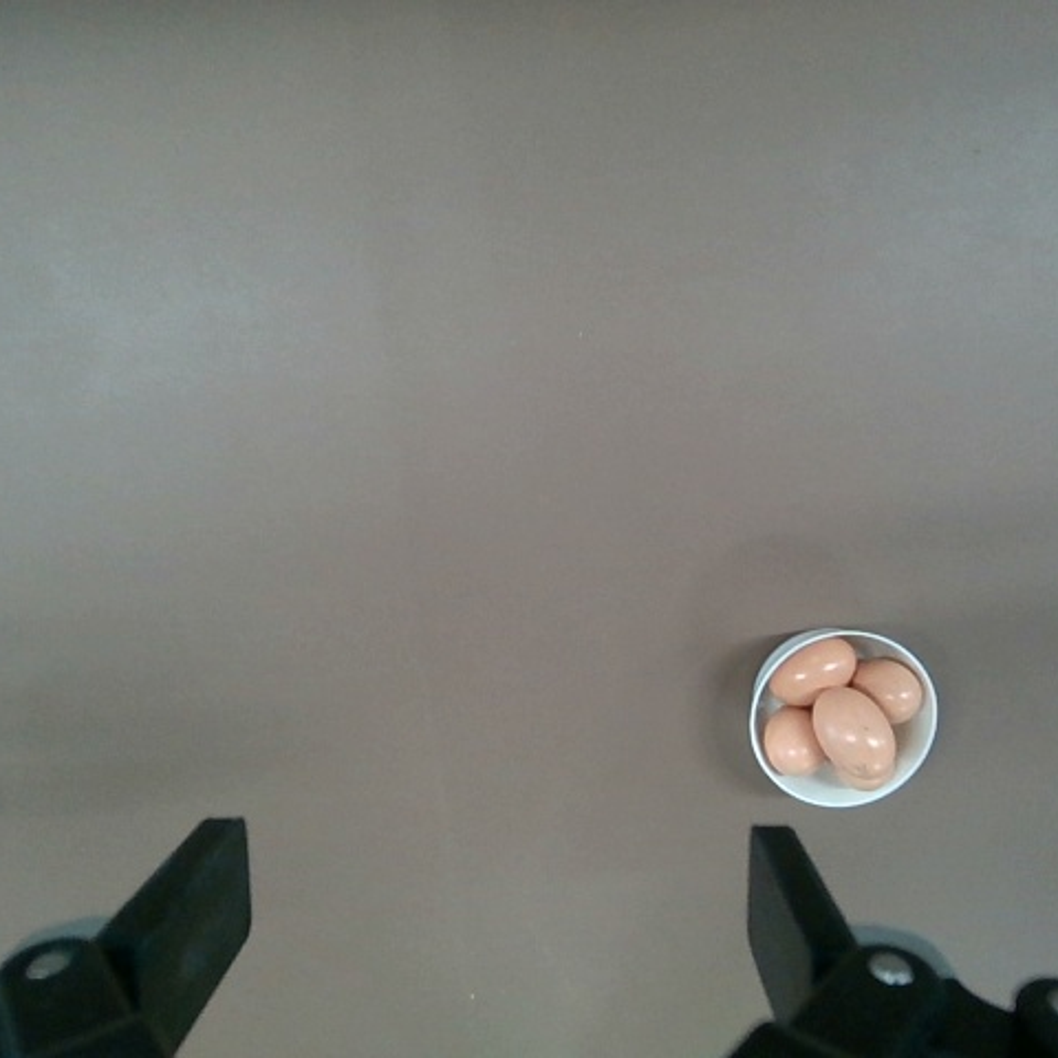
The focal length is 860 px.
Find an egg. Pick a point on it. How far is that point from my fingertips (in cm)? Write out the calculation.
Where the fingertips would meet: pixel (506, 843), depth ≈ 16.4 cm
Egg: pixel (825, 662), depth ≈ 53.1 cm
Forward = object depth − fingertip depth = 53.1 − 16.4 = 36.7 cm
Right of the fingertips ≈ 17.4 cm
Down from the fingertips ≈ 2.1 cm
Total distance = √(forward² + right² + down²) = √(36.7² + 17.4² + 2.1²) = 40.7 cm
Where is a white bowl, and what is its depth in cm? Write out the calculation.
Position in the image: (818, 787)
Edge pixels: (750, 717), (935, 717)
Span in the image = 935 − 750 = 185 px
Actual span ≈ 11.7 cm
Distance = focal length × actual span / span in the image = 860 × 11.7 / 185 = 54.4 cm
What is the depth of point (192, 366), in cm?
54.4
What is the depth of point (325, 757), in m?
0.591
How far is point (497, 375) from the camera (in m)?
0.543
